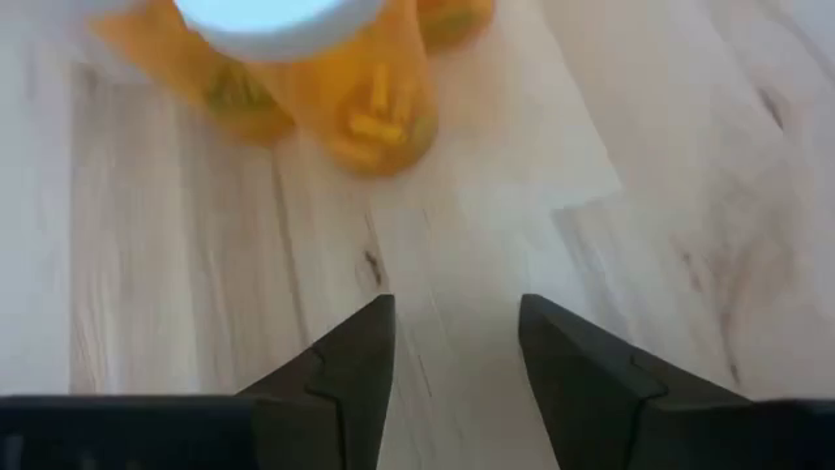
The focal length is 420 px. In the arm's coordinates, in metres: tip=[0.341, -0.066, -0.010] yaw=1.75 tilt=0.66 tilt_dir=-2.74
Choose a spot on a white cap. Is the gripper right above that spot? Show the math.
White cap: pixel (258, 30)
Where the gripper would land: (460, 311)
Gap right in the image ~ -0.028 m
Gap up in the image ~ 0.040 m
Image right, in the arm's axes = (cos(yaw), sin(yaw)) = (cos(1.75), sin(1.75)) = (-0.178, 0.984)
Image up, in the arm's axes = (-sin(yaw), cos(yaw)) = (-0.984, -0.178)
Move = gap right * image right + gap up * image up = -0.028 * (-0.178, 0.984) + 0.040 * (-0.984, -0.178) = (-0.034, -0.035) m
Target = tip + move = (0.341, -0.066) + (-0.034, -0.035) = (0.307, -0.101) m
Distance to move = sqrt((-0.034)**2 + (-0.035)**2) = 0.049 m
Lined up (within 0.02 m)? 0.049 >= 0.02, so no
